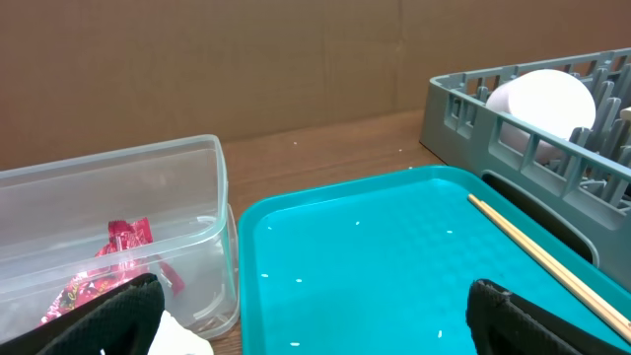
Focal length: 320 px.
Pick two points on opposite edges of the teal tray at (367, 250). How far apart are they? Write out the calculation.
Real span ≈ 31.8 cm
Edges: (240, 262), (582, 258)
Apparent span = √((582 - 240)² + (262 - 258)²) = 342 px
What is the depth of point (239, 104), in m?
0.584
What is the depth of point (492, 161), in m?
0.381
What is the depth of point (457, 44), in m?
0.622
